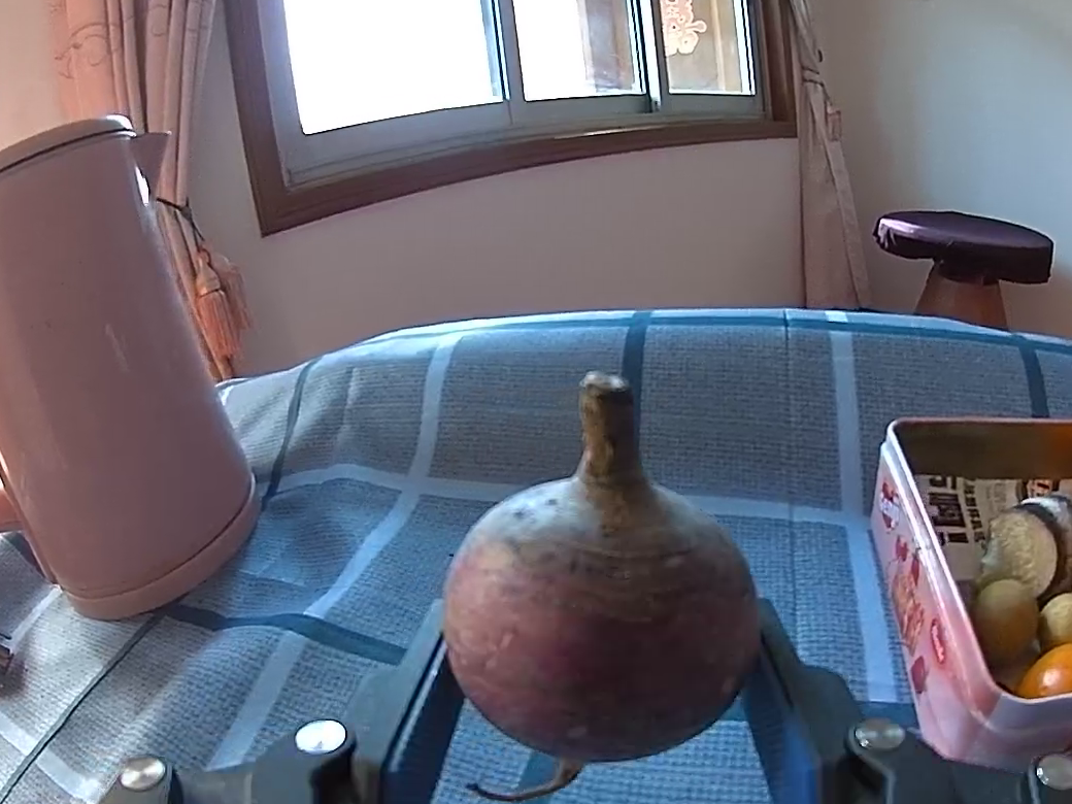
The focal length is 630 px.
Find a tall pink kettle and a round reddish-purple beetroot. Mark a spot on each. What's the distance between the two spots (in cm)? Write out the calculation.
Tall pink kettle: pixel (123, 468), depth ≈ 23.3 cm
Round reddish-purple beetroot: pixel (598, 626), depth ≈ 8.3 cm
Gap in the image plane ≈ 22.3 cm
Depth gap = 23.3 - 8.3 = 15.0 cm
Total distance = sqrt(gap in the image plane^2 + depth gap^2) = sqrt(22.3^2 + 15.0^2) = 26.9 cm
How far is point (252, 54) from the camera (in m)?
0.760
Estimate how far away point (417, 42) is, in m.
1.067
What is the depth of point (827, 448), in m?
0.281
